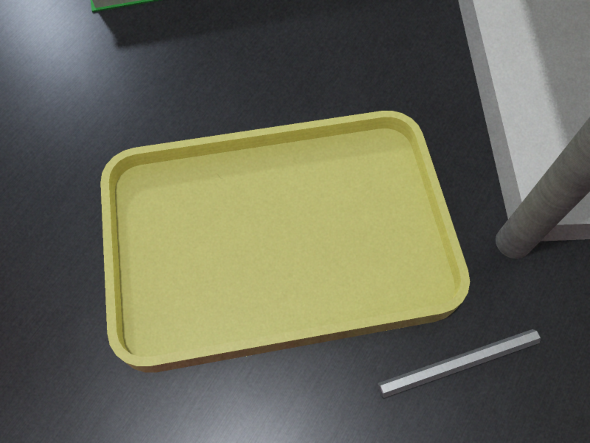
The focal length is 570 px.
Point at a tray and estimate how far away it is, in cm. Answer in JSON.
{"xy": [275, 241], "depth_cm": 23.6}
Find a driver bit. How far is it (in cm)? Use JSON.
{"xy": [458, 363], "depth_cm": 21.3}
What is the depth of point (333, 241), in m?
0.236
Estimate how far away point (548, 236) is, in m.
0.236
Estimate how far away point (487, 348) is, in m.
0.216
